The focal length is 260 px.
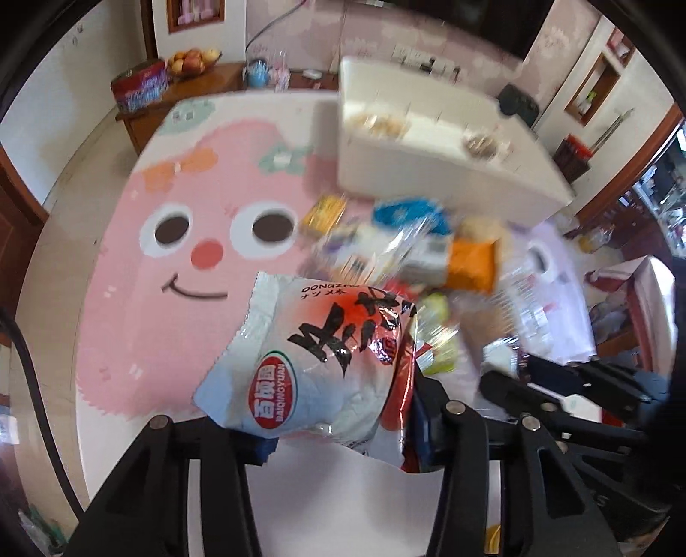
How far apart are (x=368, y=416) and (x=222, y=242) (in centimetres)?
21.0

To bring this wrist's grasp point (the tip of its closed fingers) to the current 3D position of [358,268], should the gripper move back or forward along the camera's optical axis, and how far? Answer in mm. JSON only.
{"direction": "forward", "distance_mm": 36}

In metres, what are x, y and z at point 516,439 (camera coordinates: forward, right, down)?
(0.062, 0.058, 0.049)

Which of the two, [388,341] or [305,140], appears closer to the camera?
[388,341]

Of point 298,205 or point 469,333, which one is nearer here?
point 469,333

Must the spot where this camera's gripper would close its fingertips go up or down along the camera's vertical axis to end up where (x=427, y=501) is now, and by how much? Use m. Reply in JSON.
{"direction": "down", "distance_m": 0.149}

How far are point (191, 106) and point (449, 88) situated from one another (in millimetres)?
442

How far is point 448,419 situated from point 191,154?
1.236ft

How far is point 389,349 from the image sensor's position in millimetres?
91

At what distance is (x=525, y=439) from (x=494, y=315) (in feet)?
0.514

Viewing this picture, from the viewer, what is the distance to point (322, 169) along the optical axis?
0.285 m

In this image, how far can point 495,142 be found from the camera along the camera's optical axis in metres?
0.333

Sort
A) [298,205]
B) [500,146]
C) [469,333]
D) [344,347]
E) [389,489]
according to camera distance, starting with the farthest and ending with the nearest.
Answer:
[500,146] → [298,205] → [469,333] → [389,489] → [344,347]

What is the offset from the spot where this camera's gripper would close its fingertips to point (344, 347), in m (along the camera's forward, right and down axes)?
(-0.045, 0.002, -0.016)

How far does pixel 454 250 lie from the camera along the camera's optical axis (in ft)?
0.673

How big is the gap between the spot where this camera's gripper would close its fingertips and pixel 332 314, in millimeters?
46

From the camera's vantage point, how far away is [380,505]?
162 millimetres

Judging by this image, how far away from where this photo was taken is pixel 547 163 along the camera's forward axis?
265 millimetres

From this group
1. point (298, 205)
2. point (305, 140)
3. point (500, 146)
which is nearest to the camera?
point (298, 205)

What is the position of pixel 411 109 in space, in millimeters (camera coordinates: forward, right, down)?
(360, 120, -309)

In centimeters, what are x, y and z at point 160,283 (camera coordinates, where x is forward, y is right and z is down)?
(20.6, -16.9, -0.7)

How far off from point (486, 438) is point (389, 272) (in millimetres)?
133

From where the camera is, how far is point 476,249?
20.2 centimetres

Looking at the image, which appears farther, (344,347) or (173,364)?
(173,364)

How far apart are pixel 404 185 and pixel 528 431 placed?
0.241m

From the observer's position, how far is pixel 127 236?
0.711ft

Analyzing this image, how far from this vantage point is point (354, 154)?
0.214 metres
